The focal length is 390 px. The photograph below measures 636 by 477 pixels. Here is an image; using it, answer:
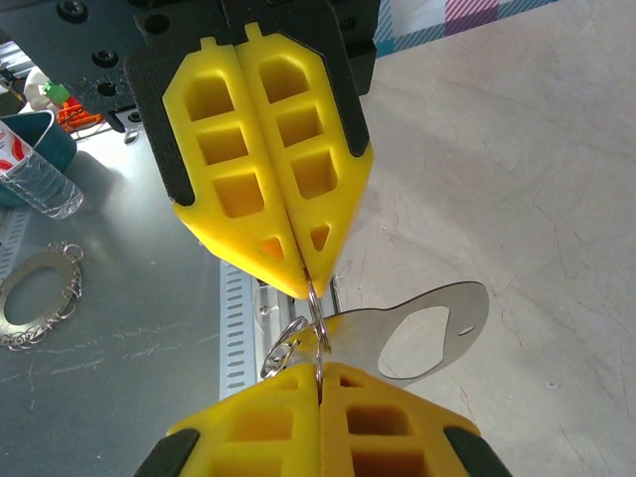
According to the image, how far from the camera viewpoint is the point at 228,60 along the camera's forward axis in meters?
0.09

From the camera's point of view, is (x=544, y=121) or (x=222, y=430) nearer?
(x=222, y=430)

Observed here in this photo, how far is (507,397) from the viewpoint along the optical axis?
12.91 inches

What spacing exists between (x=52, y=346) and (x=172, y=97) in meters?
0.51

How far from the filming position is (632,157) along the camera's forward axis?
1.359 ft

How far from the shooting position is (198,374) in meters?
0.41

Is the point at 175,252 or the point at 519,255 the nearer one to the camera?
the point at 519,255

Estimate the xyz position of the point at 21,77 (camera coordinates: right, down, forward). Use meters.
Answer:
(-0.717, -0.400, 0.950)

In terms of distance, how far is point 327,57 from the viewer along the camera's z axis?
0.10m

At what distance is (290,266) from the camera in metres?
0.10

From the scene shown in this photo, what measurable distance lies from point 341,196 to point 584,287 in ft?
1.19

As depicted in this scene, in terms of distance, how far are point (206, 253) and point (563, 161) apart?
433mm

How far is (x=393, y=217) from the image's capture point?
45.3cm

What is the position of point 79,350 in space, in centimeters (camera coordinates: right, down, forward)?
(-28.1, 13.2, 46.5)

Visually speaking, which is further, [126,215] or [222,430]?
[126,215]

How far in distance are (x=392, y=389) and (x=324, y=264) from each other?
0.109ft

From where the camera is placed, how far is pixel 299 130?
99mm
